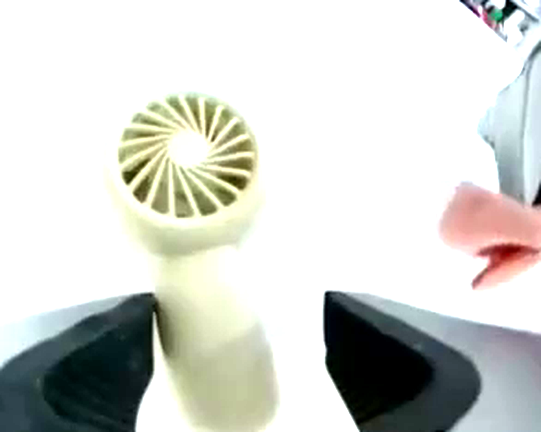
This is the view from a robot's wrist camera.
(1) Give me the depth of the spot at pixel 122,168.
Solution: Approximately 9.3 centimeters.
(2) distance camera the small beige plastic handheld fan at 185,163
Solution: Approximately 10.5 centimeters.
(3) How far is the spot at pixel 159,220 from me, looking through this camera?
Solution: Approximately 9.1 centimeters.
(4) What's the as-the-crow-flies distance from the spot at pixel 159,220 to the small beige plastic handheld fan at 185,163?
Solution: Approximately 2.7 centimeters.
